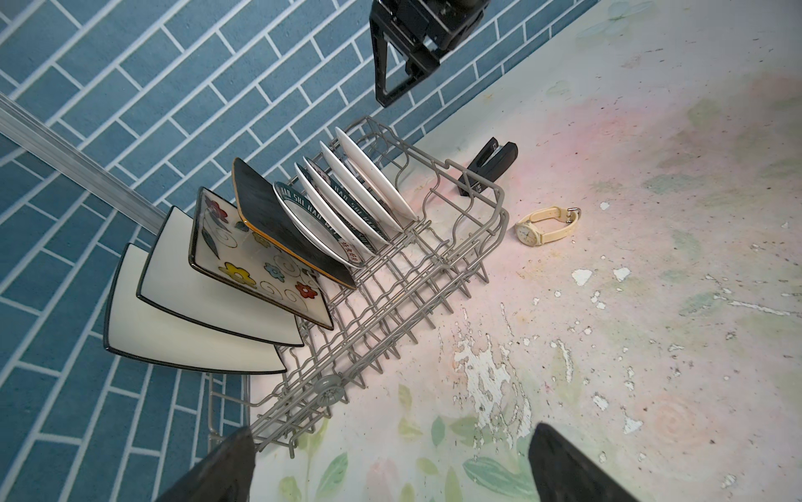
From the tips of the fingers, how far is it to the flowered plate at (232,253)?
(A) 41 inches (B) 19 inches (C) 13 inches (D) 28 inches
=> C
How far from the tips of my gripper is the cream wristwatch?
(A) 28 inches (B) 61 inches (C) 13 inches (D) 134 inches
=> C
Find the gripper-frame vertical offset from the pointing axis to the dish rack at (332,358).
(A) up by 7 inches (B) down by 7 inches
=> B
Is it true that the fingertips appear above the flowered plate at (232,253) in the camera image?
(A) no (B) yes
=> A
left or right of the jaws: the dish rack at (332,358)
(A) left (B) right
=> A
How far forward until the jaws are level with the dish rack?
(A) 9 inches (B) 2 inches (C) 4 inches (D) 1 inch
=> A
